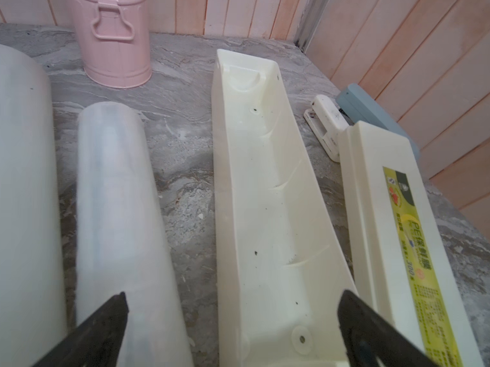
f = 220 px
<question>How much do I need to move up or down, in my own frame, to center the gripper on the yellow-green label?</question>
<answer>8.1 centimeters down.</answer>
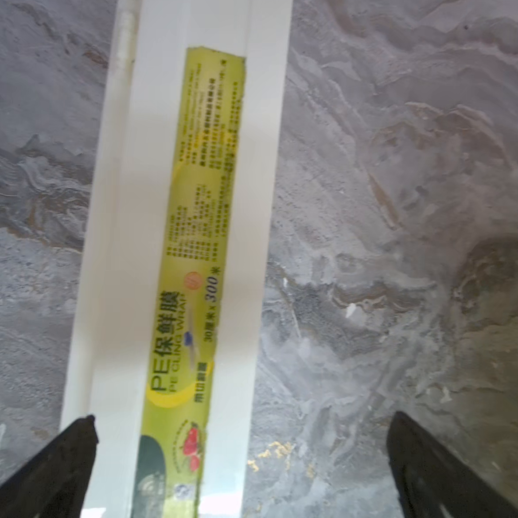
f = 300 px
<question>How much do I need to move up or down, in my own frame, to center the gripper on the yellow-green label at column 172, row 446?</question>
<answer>4.1 centimeters down.</answer>
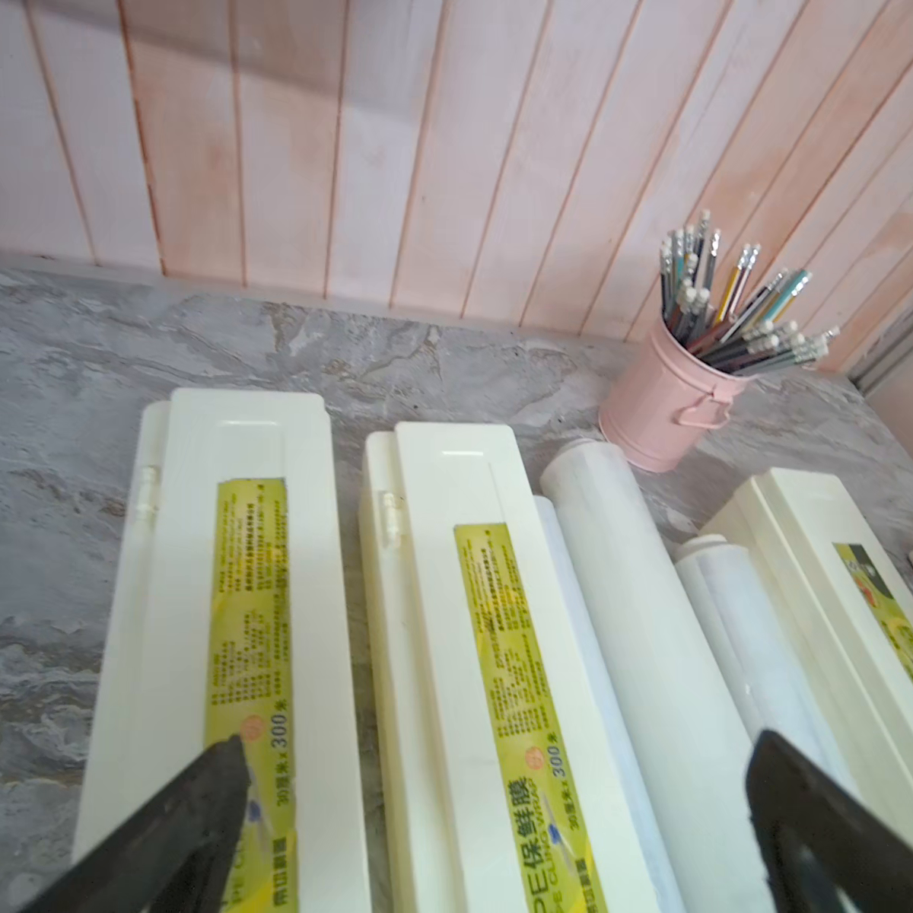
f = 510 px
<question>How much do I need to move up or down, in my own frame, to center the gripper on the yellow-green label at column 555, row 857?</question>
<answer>12.0 centimeters down.</answer>
